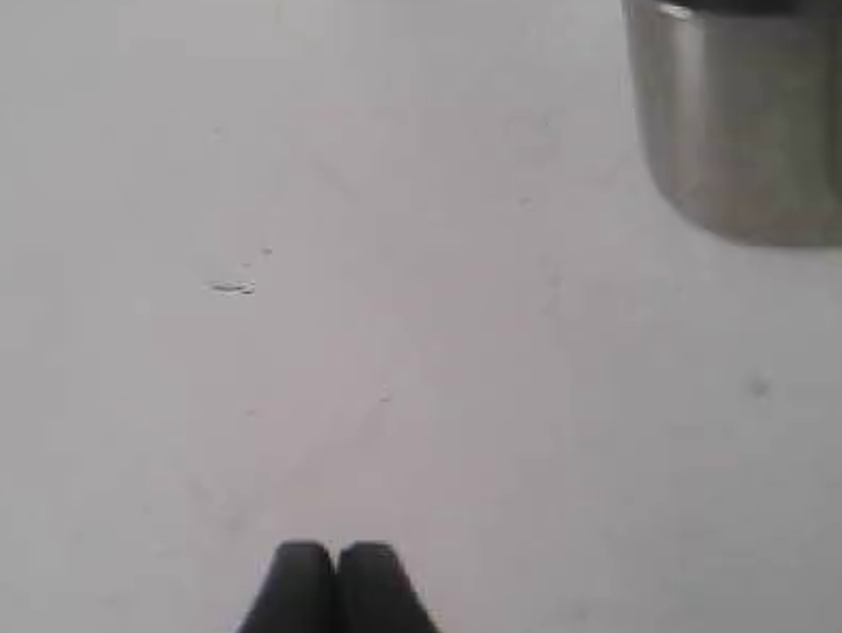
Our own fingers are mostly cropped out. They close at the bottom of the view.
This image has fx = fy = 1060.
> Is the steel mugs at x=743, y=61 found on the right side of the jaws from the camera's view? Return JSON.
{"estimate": true}
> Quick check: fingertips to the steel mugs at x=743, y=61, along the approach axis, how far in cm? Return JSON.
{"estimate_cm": 12.2}
